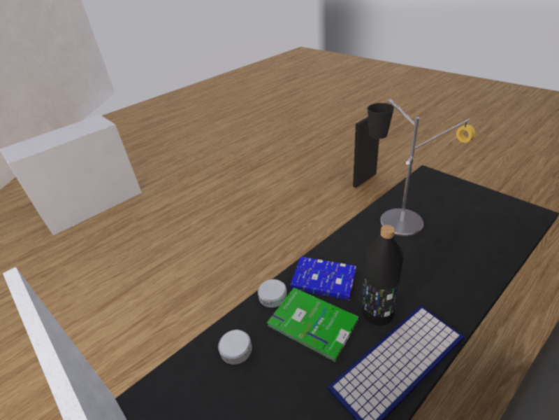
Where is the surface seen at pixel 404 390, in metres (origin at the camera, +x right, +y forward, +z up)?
(0.288, 0.841, -0.418)

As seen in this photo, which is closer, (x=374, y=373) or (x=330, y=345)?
(x=374, y=373)

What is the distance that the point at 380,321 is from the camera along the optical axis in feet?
3.237

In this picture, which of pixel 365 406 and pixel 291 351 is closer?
pixel 365 406

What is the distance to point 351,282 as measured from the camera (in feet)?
3.622

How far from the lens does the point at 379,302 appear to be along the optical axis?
3.085ft

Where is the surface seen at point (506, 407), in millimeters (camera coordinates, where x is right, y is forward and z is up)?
(974, 1563, -848)

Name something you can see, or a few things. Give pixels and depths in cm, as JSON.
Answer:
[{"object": "keyboard", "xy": [395, 366], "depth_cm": 88.7}, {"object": "can", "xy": [235, 346], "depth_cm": 94.7}]

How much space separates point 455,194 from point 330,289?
27.77 inches

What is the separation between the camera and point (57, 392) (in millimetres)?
443

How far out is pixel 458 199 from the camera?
4.606ft

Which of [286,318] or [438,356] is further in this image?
[286,318]

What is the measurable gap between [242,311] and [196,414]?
0.295 meters

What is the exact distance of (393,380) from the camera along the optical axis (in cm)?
86.0

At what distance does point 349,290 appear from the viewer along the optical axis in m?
1.081

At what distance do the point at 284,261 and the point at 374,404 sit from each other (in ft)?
5.116

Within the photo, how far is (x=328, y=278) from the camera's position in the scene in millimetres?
1125

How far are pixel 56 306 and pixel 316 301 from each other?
1.911 m
